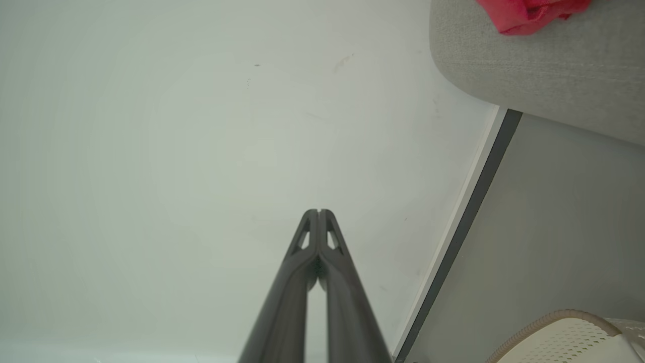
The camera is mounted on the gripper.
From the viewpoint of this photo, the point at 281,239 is 69.4 cm away.
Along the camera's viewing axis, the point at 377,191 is 64.0 cm out.
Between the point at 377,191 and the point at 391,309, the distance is 48.9 cm.
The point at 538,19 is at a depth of 13.9 cm.
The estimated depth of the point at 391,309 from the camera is 87.5 cm.
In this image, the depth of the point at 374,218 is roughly 67.9 cm.
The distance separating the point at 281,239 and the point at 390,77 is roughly 48.3 cm.
